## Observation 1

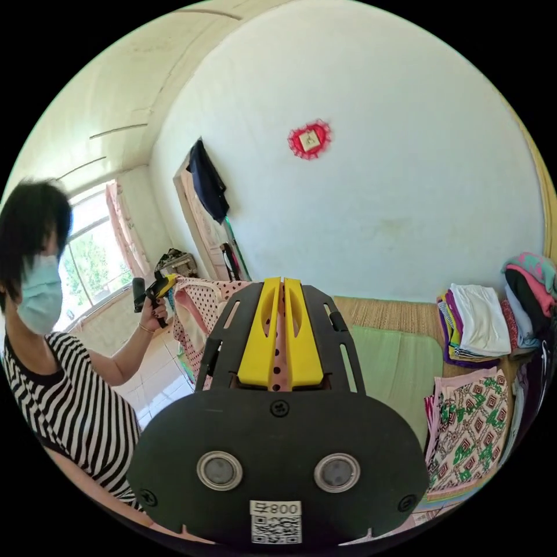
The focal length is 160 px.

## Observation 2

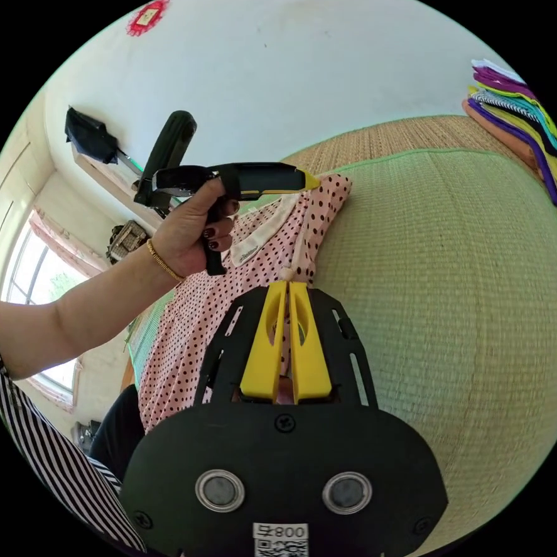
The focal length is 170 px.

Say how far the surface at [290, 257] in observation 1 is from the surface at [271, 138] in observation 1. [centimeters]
89.4cm

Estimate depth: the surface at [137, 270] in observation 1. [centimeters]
214.8cm

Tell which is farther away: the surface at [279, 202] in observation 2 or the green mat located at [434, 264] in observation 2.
the surface at [279, 202] in observation 2

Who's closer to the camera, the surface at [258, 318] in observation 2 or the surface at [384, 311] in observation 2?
the surface at [258, 318] in observation 2

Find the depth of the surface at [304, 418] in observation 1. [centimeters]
4.1cm

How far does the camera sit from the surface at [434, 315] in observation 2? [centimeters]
11.3cm

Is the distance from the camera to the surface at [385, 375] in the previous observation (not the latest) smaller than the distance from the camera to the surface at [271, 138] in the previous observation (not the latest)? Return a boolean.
true

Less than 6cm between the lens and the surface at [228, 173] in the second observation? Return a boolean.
false

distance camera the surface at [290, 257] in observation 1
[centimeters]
124.9cm

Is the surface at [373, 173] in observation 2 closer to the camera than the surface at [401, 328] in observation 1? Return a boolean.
true

